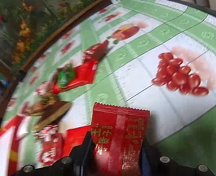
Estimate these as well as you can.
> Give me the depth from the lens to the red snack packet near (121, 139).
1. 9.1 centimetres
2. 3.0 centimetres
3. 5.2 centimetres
1. 9.1 centimetres
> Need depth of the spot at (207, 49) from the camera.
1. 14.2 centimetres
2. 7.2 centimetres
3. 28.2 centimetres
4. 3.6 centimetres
1. 14.2 centimetres
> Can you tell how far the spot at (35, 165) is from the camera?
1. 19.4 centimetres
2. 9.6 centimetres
1. 19.4 centimetres
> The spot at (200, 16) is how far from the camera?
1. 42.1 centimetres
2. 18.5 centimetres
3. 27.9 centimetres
2. 18.5 centimetres
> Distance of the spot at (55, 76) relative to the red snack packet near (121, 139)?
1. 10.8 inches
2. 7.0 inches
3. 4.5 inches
1. 10.8 inches
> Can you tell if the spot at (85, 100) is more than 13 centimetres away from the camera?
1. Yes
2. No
1. Yes
